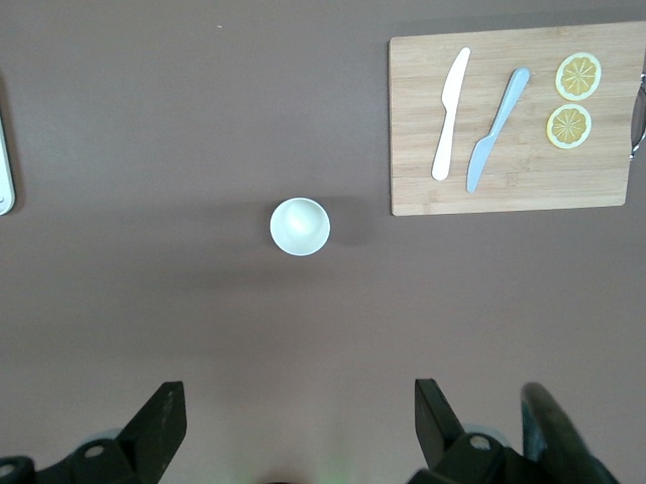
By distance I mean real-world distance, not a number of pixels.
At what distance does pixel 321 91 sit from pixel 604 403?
67.3 centimetres

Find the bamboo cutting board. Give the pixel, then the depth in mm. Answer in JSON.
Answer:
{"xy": [510, 121], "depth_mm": 533}

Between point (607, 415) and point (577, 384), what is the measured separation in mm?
80

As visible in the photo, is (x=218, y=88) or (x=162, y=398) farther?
(x=218, y=88)

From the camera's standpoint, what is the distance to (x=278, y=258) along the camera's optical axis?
599mm

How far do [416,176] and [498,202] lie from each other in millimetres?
124

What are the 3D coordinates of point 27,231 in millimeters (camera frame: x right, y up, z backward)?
(-461, 19, -599)

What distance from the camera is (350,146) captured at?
0.56 metres

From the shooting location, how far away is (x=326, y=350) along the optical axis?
63.0 centimetres

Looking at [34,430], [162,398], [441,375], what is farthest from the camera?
[34,430]

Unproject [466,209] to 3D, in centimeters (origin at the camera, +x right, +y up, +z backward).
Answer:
(20.4, 5.0, -56.1)

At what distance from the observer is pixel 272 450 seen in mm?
676

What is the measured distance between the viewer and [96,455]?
10.2cm

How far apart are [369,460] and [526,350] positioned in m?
0.32

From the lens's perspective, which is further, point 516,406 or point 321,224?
point 516,406

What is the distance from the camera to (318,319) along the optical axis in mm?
619

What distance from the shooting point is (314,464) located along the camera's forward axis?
0.68 metres

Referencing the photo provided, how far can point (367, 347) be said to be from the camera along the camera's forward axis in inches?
24.69
